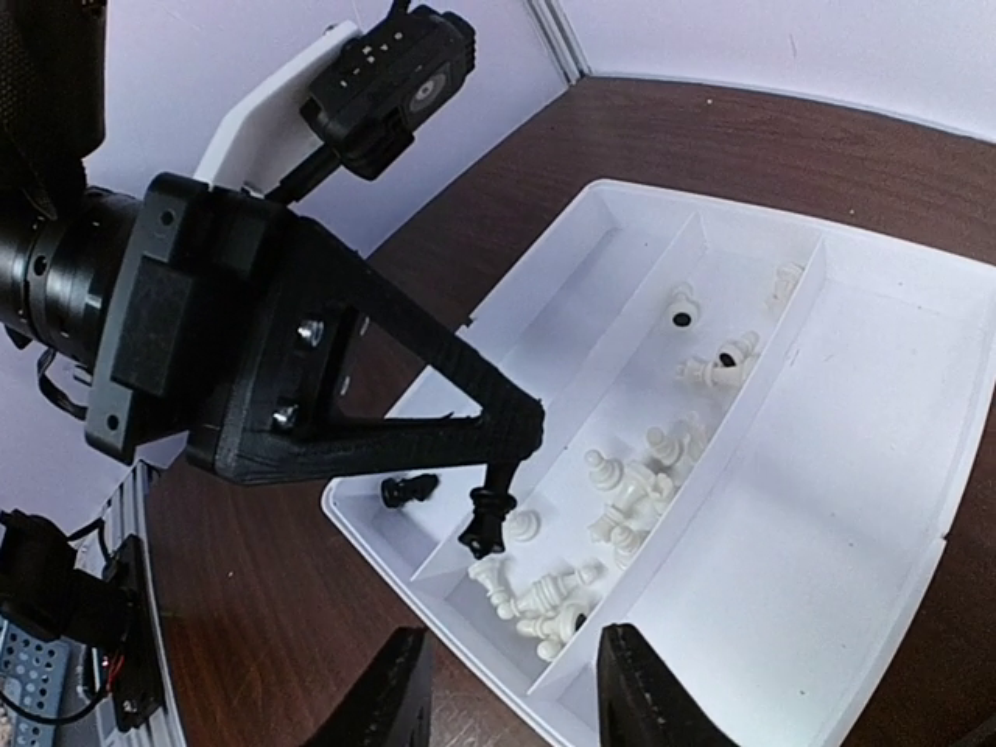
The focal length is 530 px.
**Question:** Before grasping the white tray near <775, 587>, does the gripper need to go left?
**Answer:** no

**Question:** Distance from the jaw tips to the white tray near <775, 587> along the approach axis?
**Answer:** The white tray near <775, 587>: 7.1 centimeters.

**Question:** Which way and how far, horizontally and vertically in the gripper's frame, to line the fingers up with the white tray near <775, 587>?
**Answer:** Move 10.8 centimeters right and 6.8 centimeters down.

